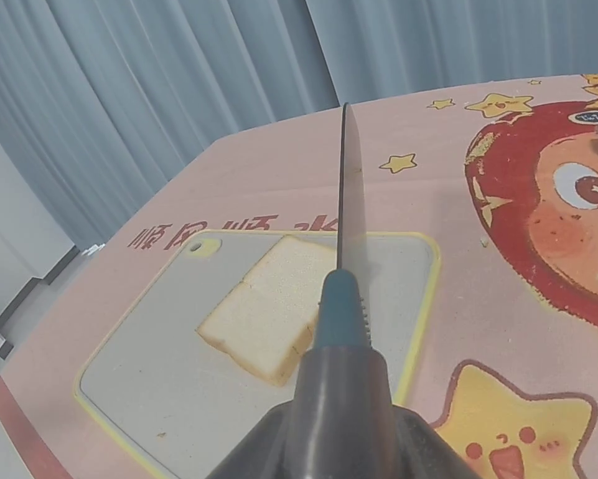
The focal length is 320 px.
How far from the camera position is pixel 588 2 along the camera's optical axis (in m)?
0.500

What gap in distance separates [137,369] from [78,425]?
0.069 m

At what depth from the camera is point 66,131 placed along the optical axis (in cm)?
173.0

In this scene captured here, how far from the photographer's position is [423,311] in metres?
0.165

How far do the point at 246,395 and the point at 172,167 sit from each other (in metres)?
1.605

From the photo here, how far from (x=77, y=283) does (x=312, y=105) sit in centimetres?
85.7

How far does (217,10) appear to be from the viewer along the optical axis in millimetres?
947

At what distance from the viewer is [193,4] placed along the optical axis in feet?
3.164

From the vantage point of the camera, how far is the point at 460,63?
0.784 metres

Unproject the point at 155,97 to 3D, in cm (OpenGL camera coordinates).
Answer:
(-63.9, 61.3, -131.3)

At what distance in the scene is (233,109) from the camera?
120.9 centimetres

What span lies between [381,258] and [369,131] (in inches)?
9.25

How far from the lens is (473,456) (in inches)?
4.06

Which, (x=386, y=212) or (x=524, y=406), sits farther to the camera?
(x=386, y=212)

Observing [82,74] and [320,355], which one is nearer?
[320,355]

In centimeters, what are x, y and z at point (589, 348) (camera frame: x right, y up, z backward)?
(13.2, -5.1, -10.8)

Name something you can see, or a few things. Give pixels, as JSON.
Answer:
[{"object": "knife", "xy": [348, 190]}]

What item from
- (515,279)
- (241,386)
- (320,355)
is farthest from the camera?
(241,386)
